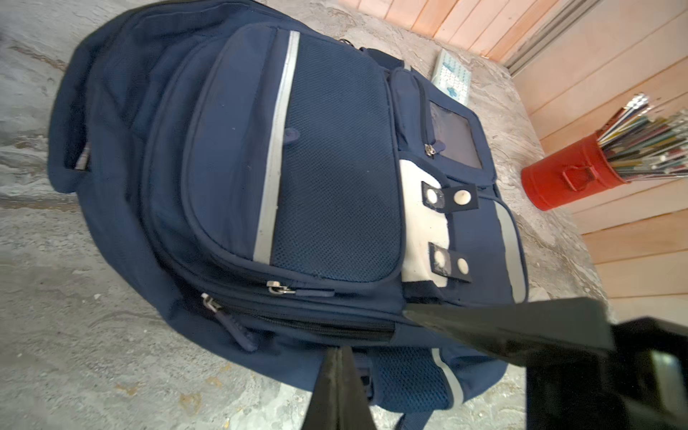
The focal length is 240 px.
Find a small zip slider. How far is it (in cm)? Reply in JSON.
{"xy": [244, 338], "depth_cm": 14.9}
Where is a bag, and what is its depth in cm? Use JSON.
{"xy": [280, 176], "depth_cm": 16.8}
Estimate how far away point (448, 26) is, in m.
0.540
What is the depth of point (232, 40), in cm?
20.0
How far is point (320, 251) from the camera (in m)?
0.157
